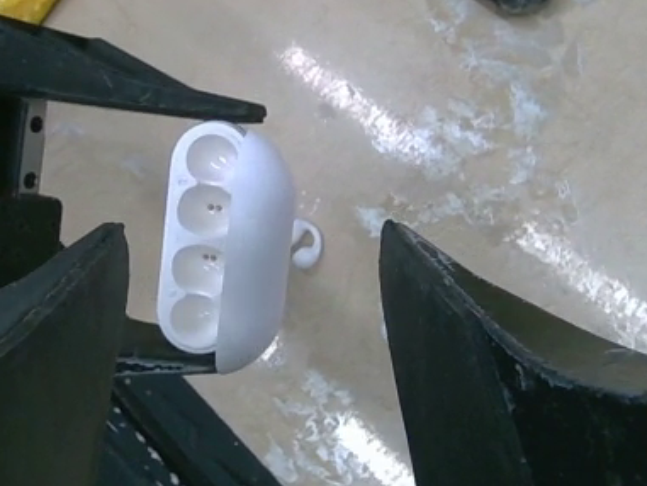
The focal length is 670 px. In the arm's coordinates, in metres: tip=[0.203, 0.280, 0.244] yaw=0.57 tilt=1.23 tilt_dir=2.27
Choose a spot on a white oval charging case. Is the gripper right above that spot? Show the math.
White oval charging case: at (231, 235)
Where the gripper would land: (401, 323)
Error right in the image ≈ -0.017 m
Error up in the image ≈ 0.007 m
Image right, in the arm's axes = (cos(yaw), sin(yaw)) = (cos(0.57), sin(0.57)) = (0.842, 0.540)
Image up, in the arm's axes = (-sin(yaw), cos(yaw)) = (-0.540, 0.842)
Move = error right × image right + error up × image up = -0.017 × (0.842, 0.540) + 0.007 × (-0.540, 0.842) = (-0.018, -0.003) m
Goal = tip + move = (0.203, 0.280) + (-0.018, -0.003) = (0.185, 0.277) m
Distance to move = √((-0.018)² + (-0.003)²) = 0.018 m
Lined up (within 0.02 m)? 0.018 < 0.02, so yes
